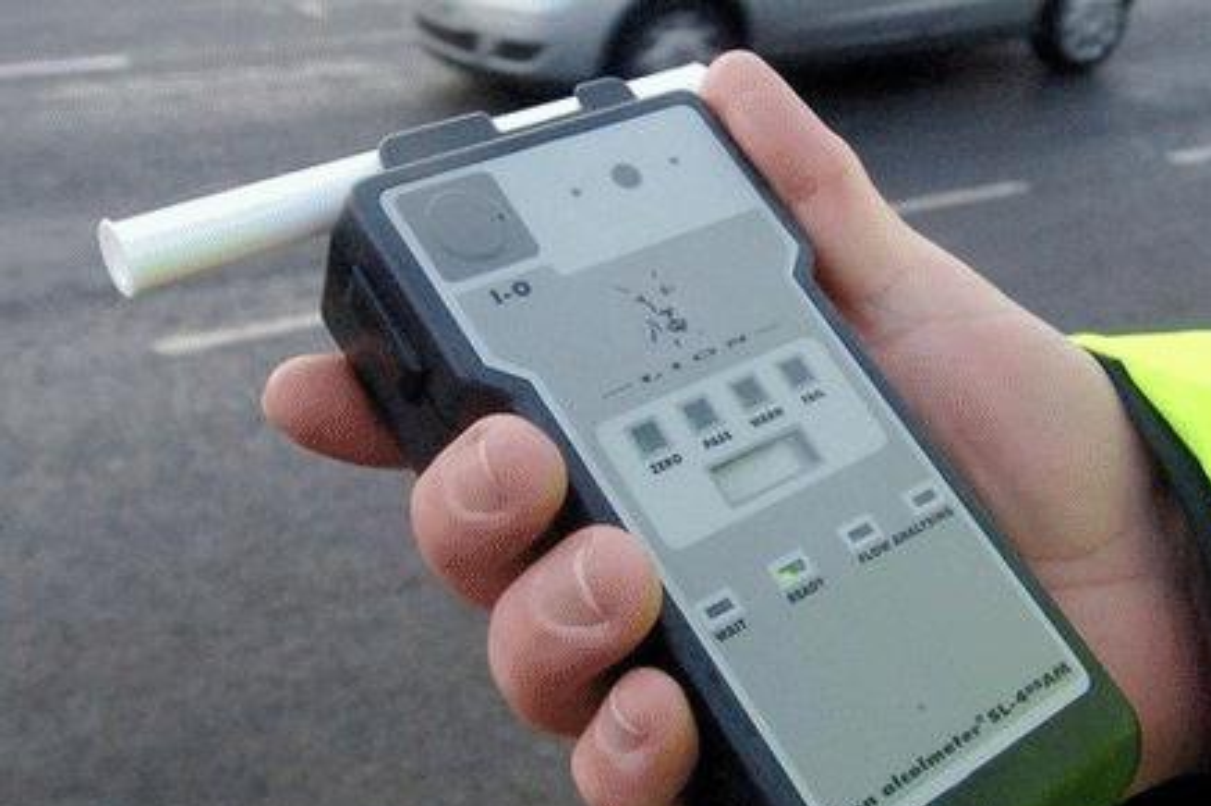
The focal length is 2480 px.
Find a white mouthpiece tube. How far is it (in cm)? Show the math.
Pixel: (278, 209)
Edges: (106, 264), (699, 65)
Apparent span = sqrt((699 - 106)^2 + (264 - 65)^2) = 625 px
Real span ≈ 10.5 cm
Distance from the camera = focal length * real span / apparent span = 2480 * 10.5 / 625 = 41.7 cm
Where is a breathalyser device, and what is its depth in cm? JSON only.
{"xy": [738, 505], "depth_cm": 44.6}
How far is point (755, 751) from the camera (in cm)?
41.5
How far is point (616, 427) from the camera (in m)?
0.439
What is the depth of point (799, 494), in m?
0.454
